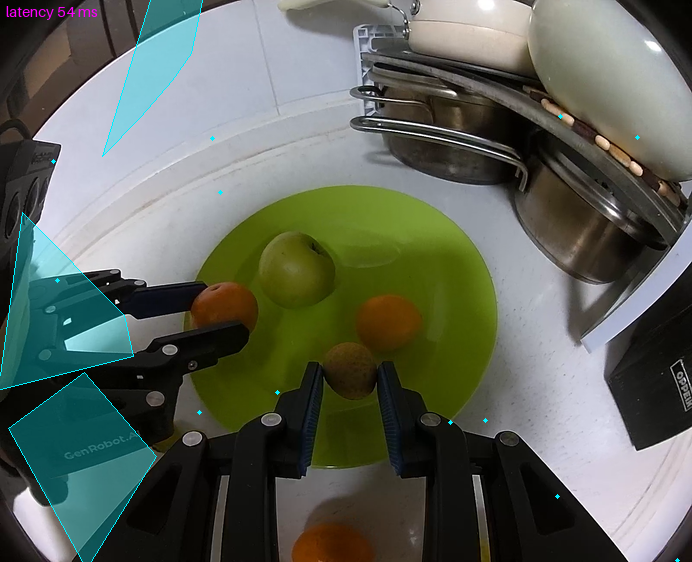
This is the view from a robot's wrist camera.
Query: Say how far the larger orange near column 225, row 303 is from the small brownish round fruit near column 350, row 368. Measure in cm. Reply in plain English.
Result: Taking depth into account, the larger orange near column 225, row 303 and the small brownish round fruit near column 350, row 368 are 7.7 cm apart.
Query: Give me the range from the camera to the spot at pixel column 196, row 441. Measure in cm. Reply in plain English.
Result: The estimated depth of the spot at pixel column 196, row 441 from the camera is 6.2 cm.
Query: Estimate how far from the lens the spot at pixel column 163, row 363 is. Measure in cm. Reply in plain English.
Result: Looking through the camera, the spot at pixel column 163, row 363 is about 8.1 cm away.
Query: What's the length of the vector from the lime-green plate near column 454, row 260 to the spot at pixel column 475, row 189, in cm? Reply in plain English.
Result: The 3D distance between the lime-green plate near column 454, row 260 and the spot at pixel column 475, row 189 comes to 12.8 cm.
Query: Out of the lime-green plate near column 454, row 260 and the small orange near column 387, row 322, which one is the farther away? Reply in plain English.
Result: Seen from the camera, of the lime-green plate near column 454, row 260 and the small orange near column 387, row 322 the further one is the lime-green plate.
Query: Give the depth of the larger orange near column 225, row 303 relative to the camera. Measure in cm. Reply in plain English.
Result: In this image, the depth of the larger orange near column 225, row 303 is roughly 13.6 cm.
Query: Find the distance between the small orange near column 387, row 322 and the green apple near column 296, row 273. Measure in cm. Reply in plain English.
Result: The estimated distance from the green apple near column 296, row 273 to the small orange near column 387, row 322 is 5.9 cm.
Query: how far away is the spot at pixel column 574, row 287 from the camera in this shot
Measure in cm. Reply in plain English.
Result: The z-distance from the camera to the spot at pixel column 574, row 287 is 17.5 cm.
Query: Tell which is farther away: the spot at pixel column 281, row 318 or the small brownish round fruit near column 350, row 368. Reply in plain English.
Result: Measured from the camera, the farther of the spot at pixel column 281, row 318 and the small brownish round fruit near column 350, row 368 is the spot at pixel column 281, row 318.
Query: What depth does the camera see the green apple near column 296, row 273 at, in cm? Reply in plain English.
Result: The z-distance from the camera to the green apple near column 296, row 273 is 15.1 cm.
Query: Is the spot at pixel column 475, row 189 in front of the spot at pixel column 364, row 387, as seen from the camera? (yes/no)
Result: no
